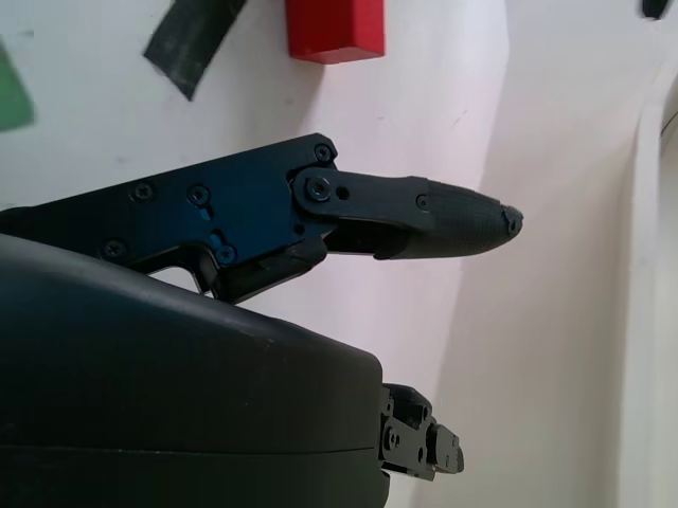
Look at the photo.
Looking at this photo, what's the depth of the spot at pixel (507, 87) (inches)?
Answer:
approximately 40 in
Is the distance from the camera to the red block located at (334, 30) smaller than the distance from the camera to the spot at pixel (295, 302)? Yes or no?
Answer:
yes
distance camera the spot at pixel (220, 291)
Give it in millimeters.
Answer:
approximately 86 mm
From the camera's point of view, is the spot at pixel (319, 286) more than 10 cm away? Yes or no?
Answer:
yes
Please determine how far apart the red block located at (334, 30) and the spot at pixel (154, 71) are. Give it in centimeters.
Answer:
approximately 10 cm
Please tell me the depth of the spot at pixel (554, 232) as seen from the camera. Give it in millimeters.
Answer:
approximately 881 mm
